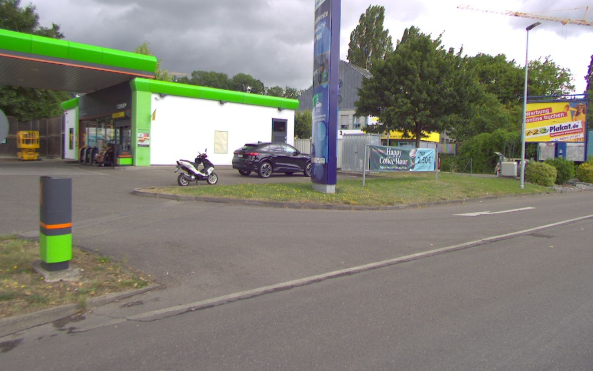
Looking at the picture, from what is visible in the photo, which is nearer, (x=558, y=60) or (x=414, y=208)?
(x=414, y=208)

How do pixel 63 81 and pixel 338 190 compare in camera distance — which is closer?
pixel 338 190

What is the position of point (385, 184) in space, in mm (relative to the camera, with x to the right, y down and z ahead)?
(3432, -43, 16751)

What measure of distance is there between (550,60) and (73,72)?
65052 mm

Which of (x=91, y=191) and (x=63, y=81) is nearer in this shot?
(x=91, y=191)

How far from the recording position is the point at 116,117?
74.1ft

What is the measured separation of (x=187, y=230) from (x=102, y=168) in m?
14.6

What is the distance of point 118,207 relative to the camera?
10073mm

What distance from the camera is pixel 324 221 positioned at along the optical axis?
989 centimetres

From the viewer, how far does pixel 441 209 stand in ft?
44.7

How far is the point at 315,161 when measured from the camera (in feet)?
49.2

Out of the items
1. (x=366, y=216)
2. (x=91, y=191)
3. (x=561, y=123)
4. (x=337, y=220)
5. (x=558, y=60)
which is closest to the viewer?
(x=337, y=220)

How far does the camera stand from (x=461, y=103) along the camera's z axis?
24.1m

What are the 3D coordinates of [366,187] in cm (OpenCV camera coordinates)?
(249, 6, 1556)

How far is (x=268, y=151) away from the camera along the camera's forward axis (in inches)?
777

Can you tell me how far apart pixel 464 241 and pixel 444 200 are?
7074mm

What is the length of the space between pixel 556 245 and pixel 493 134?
1522 inches

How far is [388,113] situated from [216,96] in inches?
381

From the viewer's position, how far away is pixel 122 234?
294 inches

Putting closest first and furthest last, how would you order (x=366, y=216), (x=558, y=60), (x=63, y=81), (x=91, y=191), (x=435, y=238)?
(x=435, y=238), (x=366, y=216), (x=91, y=191), (x=63, y=81), (x=558, y=60)

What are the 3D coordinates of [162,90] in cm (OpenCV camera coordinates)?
(-676, -463, 2135)

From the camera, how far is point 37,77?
22340mm

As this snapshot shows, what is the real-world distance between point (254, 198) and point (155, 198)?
106 inches
